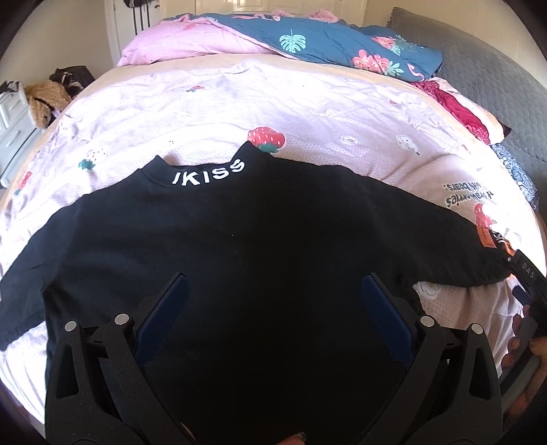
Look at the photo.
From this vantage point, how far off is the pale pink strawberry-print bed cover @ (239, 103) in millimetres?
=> 369 millimeters or so.
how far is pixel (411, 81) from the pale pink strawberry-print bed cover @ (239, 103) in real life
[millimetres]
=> I'd say 1037 millimeters.
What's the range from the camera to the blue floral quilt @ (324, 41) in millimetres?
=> Somewhere near 631 millimeters.
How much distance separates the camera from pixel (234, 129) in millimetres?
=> 310 millimeters.
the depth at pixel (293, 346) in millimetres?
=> Pixel (293, 346) sits about 145 millimeters away.
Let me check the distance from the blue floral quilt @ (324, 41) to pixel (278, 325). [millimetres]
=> 978 millimeters
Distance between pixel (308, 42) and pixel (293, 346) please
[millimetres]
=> ~974 millimeters
